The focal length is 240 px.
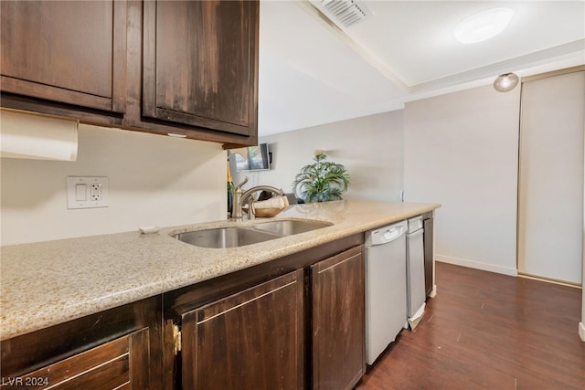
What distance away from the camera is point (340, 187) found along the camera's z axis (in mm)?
4977

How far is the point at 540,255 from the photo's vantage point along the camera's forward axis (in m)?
2.83

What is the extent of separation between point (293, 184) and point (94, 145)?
4892mm

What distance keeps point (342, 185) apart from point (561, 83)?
319 centimetres

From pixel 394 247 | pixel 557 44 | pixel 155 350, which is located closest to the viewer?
pixel 155 350

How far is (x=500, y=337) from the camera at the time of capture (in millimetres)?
1758

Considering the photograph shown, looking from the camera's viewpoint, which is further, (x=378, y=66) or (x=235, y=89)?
(x=378, y=66)

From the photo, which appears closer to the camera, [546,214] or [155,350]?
[155,350]

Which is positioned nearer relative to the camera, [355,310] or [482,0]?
[355,310]

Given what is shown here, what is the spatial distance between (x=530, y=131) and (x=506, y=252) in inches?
58.1

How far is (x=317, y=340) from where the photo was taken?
102 cm

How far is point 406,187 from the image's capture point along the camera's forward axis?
12.4 ft

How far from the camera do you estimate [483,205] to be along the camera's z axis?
10.2ft

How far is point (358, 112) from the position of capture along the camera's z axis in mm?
4547

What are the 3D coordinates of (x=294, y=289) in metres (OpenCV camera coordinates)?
(0.01, 0.37, 0.92)

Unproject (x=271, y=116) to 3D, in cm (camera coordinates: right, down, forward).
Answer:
(-42, -162, 494)

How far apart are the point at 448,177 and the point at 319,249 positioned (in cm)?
313

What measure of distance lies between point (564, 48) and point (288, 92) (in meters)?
3.03

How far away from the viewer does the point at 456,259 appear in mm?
3338

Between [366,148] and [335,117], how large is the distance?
0.93 metres

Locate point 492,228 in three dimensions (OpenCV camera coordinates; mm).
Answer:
(2548, 431, 3061)

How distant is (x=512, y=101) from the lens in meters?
2.88

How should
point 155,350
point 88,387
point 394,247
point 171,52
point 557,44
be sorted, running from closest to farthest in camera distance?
point 88,387
point 155,350
point 171,52
point 394,247
point 557,44
